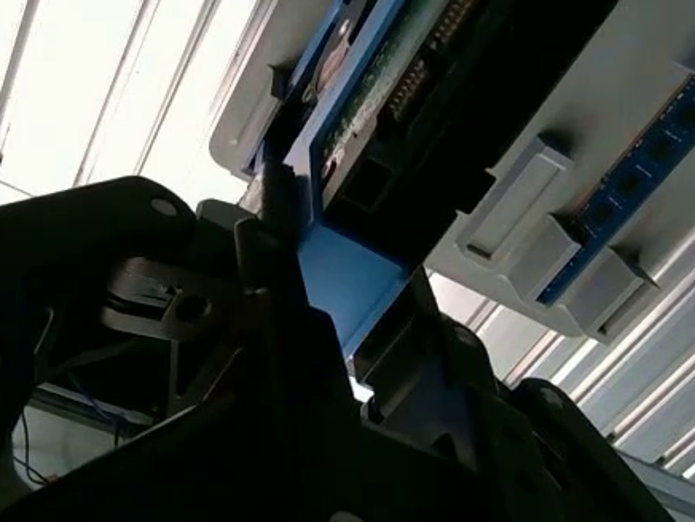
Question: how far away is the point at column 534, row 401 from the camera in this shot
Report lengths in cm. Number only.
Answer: 11.5

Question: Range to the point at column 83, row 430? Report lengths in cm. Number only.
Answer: 121.7

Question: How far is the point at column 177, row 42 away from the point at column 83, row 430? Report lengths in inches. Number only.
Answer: 45.6

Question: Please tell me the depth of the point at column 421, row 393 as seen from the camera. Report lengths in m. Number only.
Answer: 0.113

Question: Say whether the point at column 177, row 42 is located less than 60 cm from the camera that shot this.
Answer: Yes.

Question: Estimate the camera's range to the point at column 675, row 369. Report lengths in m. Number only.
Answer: 0.349

